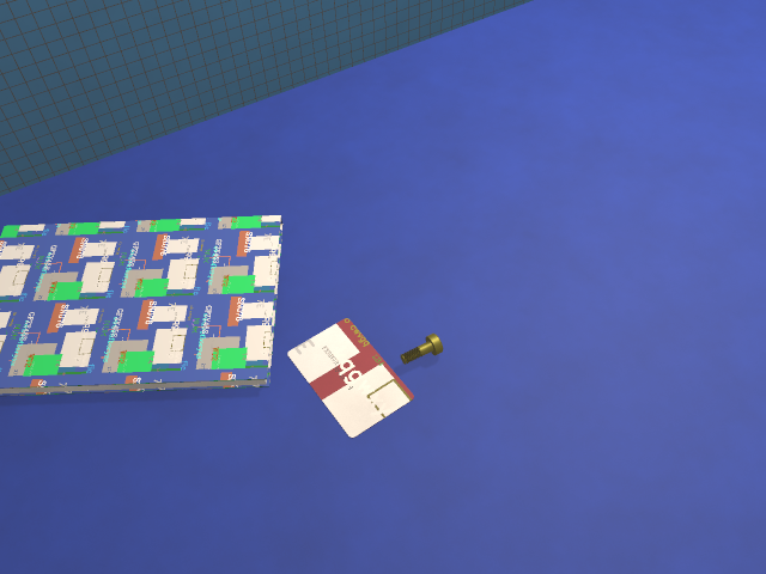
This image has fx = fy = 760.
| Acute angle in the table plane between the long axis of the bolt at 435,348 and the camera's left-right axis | 29 degrees |
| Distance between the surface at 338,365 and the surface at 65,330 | 8in |
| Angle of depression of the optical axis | 52 degrees |
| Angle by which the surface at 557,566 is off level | 0 degrees |
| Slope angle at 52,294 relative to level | 0 degrees |
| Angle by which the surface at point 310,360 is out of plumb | 90 degrees |
